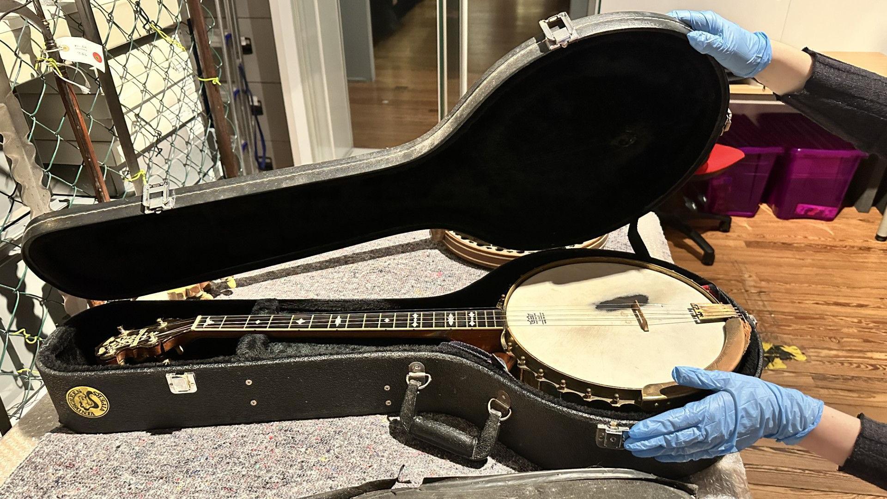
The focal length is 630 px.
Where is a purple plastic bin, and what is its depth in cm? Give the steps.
Location: (808, 168)
Edge pixels: (793, 113), (822, 219)
Apparent span = sqrt((822 - 793)**2 + (219 - 113)**2) = 110 px
Physical span ~ 34.2 cm
Depth = focal length * physical span / apparent span = 630 * 34.2 / 110 = 195.9 cm
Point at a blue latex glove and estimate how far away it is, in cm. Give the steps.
Location: (723, 418)
Edge pixels: (629, 434), (820, 400)
Apparent span = sqrt((820 - 629)**2 + (434 - 400)**2) = 194 px
Physical span ~ 21.7 cm
Depth = focal length * physical span / apparent span = 630 * 21.7 / 194 = 70.5 cm
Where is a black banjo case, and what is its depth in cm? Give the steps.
Location: (459, 178)
Edge pixels: (44, 380), (726, 124)
Apparent span = sqrt((726 - 44)**2 + (380 - 124)**2) = 728 px
Physical span ~ 97.4 cm
Depth = focal length * physical span / apparent span = 630 * 97.4 / 728 = 84.3 cm
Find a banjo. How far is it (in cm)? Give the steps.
Location: (525, 328)
Edge pixels: (95, 350), (747, 332)
Apparent span = sqrt((747 - 95)**2 + (350 - 332)**2) = 652 px
Physical span ~ 85.8 cm
Depth = focal length * physical span / apparent span = 630 * 85.8 / 652 = 82.9 cm
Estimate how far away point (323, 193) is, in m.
0.870
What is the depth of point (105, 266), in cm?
85.7
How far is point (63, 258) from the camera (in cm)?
83.4
